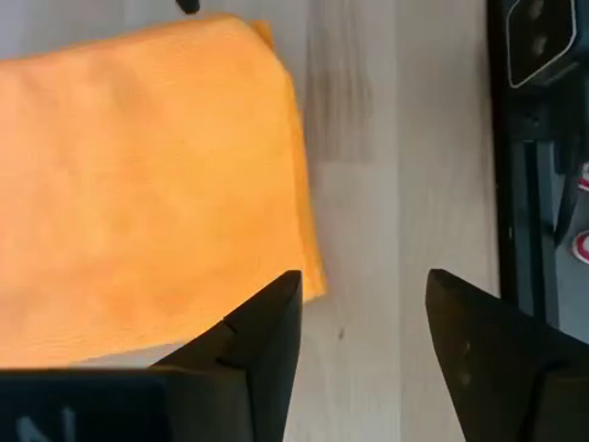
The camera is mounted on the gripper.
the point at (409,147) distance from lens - 19.6 cm.
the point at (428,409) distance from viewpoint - 17.4 cm.
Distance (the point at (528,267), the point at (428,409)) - 8.1 cm.
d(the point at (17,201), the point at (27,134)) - 3.3 cm.
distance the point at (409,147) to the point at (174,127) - 11.6 cm.
